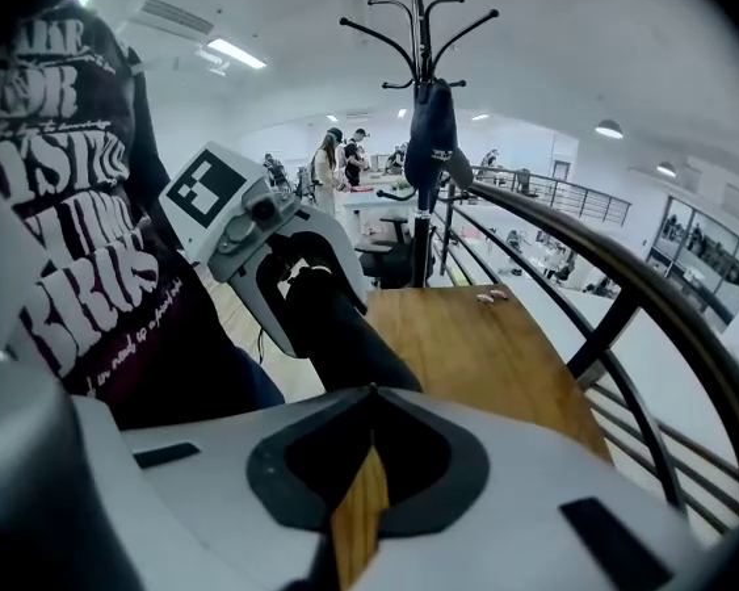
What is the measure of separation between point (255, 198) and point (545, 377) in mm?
613

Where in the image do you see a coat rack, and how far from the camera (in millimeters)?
[422,254], 652 millimeters

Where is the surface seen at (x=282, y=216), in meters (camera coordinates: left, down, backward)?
(0.077, -0.070, -0.160)

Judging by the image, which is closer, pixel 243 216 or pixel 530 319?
pixel 243 216

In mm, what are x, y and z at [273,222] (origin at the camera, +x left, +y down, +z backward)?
(85, -64, -159)

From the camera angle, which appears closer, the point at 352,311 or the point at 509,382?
the point at 352,311

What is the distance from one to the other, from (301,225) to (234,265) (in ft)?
0.23

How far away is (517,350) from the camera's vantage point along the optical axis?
0.43 meters

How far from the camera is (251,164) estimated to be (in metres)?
0.13

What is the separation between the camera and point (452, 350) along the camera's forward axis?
1.504 feet

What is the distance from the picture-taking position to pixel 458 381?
0.39 metres

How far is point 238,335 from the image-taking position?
1.54 metres

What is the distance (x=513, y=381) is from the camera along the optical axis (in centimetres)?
36.5

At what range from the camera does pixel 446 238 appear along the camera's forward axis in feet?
5.20

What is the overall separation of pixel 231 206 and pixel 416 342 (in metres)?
0.47

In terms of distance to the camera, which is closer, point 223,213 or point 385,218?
point 223,213

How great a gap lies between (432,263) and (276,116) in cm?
435.4

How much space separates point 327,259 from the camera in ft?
0.59

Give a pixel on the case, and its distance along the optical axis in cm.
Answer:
(335,328), 14.4 cm
